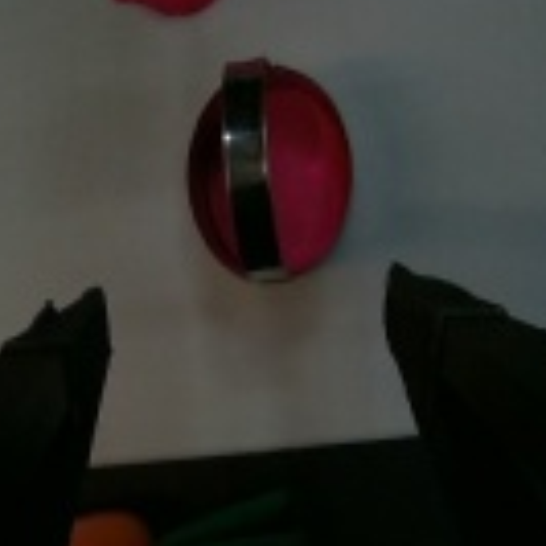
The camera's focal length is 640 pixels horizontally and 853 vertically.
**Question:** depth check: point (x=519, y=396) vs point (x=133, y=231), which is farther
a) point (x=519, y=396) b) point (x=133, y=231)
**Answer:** b

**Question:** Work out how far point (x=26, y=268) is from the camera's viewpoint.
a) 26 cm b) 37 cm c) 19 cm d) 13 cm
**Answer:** a

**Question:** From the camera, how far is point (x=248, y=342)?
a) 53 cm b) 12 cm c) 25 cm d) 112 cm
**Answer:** c

